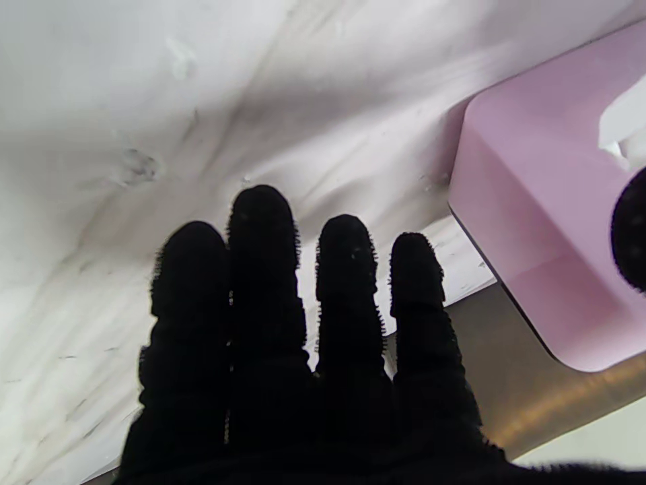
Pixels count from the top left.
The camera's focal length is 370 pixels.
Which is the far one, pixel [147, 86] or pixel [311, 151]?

Pixel [311, 151]

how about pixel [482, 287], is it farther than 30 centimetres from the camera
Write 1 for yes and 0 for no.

1

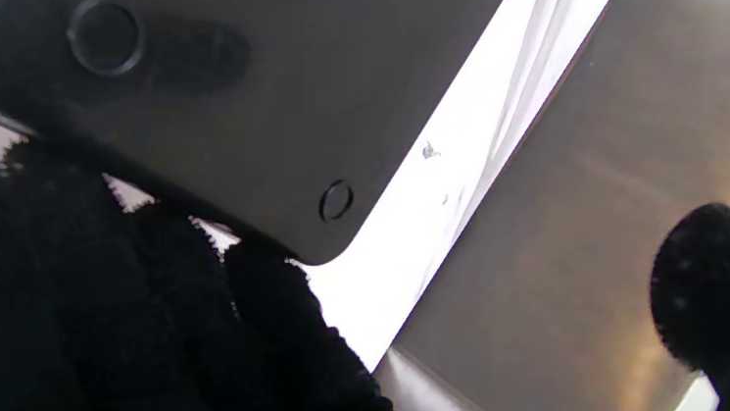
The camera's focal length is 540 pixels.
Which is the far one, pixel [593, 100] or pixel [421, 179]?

Pixel [593, 100]

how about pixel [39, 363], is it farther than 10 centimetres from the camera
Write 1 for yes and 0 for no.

0

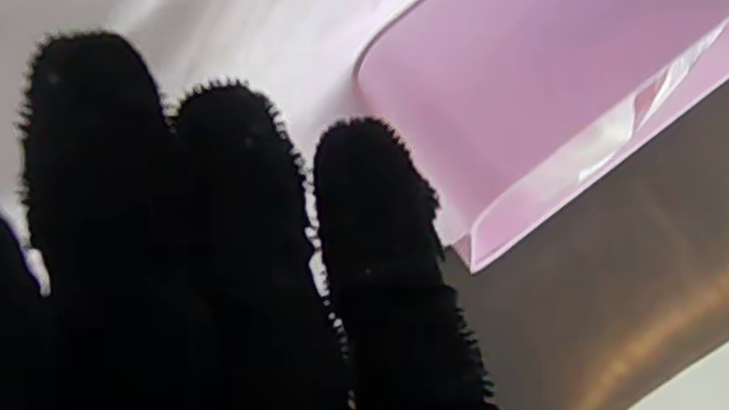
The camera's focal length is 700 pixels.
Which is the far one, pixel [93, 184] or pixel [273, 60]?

Pixel [273, 60]

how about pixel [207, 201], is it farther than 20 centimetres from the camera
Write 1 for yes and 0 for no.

0

